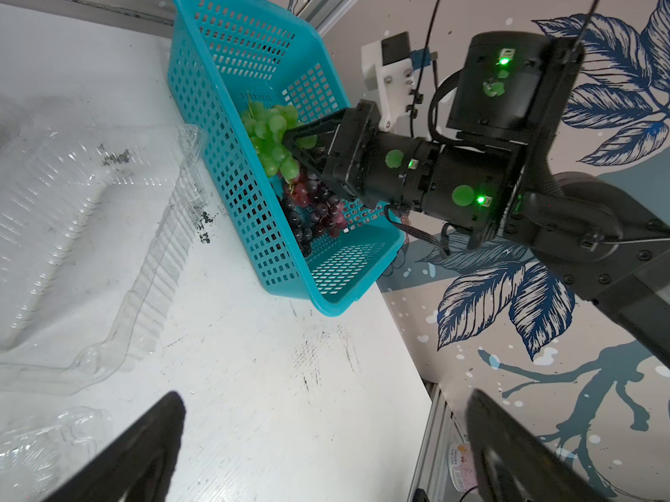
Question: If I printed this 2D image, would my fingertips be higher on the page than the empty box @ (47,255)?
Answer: No.

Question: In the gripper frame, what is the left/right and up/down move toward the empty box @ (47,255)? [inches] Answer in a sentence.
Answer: To center the empty box @ (47,255) on the tool axis, the gripper moves 8.3 inches left and 0.8 inches down.

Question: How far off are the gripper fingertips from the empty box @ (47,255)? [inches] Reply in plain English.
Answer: Straight-line range from the fingertips to the empty box @ (47,255): 9.8 inches.

